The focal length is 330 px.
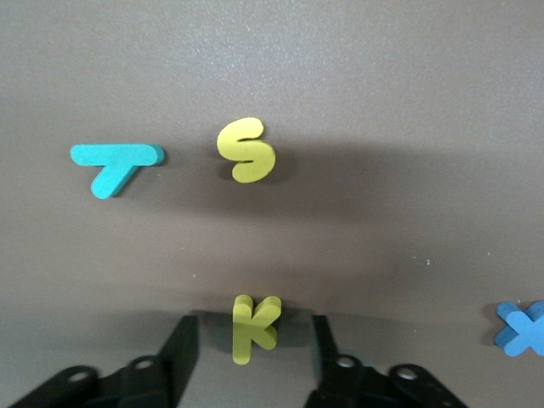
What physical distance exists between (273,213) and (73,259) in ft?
0.31

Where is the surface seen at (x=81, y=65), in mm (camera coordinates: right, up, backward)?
(-76, 56, -128)

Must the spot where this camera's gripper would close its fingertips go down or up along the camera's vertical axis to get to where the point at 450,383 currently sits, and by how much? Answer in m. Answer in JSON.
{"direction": "down", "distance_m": 0.027}

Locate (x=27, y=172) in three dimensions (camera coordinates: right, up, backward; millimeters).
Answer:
(-106, 15, -140)

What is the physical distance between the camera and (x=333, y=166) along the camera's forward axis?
137 millimetres

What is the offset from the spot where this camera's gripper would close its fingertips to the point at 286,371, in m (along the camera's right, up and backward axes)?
(0.016, -0.020, 0.000)

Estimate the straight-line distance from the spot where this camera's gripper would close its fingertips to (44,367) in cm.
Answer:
10.9

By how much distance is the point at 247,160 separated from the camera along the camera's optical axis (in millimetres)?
130

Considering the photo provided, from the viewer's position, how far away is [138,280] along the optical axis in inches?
6.00

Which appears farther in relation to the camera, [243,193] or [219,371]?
[219,371]

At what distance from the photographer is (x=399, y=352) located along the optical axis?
160 mm

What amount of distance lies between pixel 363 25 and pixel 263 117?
0.166 ft

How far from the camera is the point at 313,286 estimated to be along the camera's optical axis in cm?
15.2

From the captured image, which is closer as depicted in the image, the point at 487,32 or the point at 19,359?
the point at 487,32

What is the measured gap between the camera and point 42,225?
146mm

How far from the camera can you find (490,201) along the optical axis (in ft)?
0.46

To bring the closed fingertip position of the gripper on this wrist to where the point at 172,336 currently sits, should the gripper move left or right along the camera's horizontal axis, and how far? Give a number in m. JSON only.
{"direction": "left", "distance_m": 0.033}

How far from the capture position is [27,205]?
144 millimetres

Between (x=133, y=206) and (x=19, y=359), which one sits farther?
(x=19, y=359)

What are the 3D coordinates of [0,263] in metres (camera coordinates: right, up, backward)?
(-0.127, -0.026, -0.151)

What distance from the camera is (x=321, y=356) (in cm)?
12.2

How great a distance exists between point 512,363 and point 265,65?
0.18m

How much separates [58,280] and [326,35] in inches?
6.27
